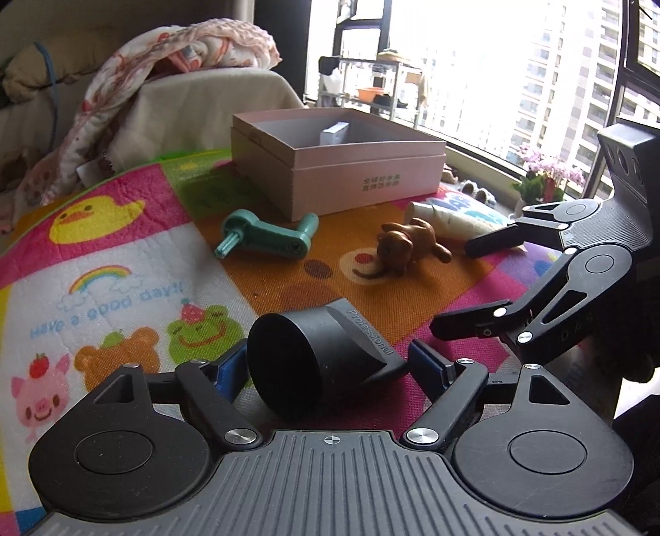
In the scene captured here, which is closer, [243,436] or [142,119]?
[243,436]

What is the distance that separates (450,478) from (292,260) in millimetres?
199

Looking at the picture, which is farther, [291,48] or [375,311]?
[291,48]

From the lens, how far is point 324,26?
2645 mm

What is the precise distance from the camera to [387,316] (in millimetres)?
195

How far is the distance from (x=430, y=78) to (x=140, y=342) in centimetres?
258.7

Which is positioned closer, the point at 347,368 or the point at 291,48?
the point at 347,368

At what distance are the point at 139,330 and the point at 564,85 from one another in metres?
2.651

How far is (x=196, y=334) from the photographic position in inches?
6.66

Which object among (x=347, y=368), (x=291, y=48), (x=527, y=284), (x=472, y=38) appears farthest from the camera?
(x=472, y=38)

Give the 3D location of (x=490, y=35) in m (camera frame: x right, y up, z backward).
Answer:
(1.233, 1.823, -1.612)

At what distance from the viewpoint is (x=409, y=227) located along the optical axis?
0.746 feet

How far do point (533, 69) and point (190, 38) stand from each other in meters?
2.394

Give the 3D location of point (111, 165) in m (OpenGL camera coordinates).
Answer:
(-0.316, 0.154, -0.345)

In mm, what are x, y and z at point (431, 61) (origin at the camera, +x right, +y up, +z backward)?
(840, 1754, -2048)

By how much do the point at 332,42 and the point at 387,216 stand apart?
335.1cm

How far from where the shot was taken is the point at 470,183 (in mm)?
1748

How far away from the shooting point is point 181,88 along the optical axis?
376 mm

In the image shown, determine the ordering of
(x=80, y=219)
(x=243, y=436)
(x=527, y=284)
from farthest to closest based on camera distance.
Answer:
(x=80, y=219), (x=527, y=284), (x=243, y=436)

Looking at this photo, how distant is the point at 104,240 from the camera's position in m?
0.233

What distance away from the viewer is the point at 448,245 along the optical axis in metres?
0.269

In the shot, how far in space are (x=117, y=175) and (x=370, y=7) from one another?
2919 millimetres

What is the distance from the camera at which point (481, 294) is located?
219mm
